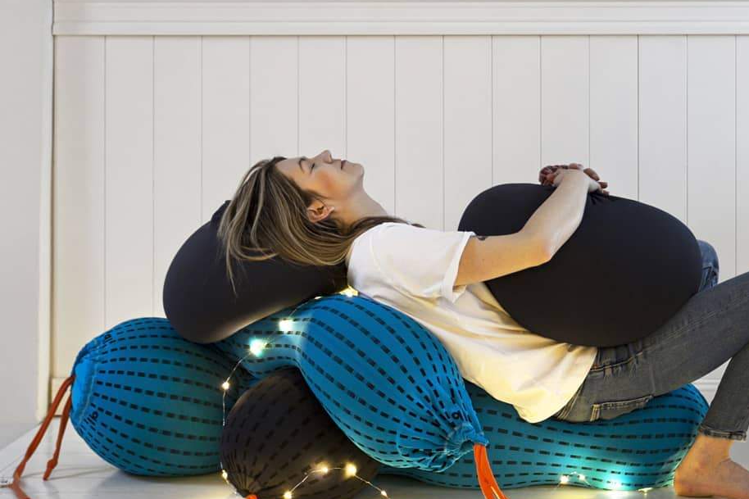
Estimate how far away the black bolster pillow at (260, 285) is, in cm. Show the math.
Edges: (212, 216), (345, 288)
Physical size ≈ 28.9 cm
Apparent size = √((345 - 212)² + (288 - 216)²) = 151 px
Focal length ≈ 950 px
Distance from the camera = focal length × physical size / apparent size = 950 × 28.9 / 151 = 181.8 cm
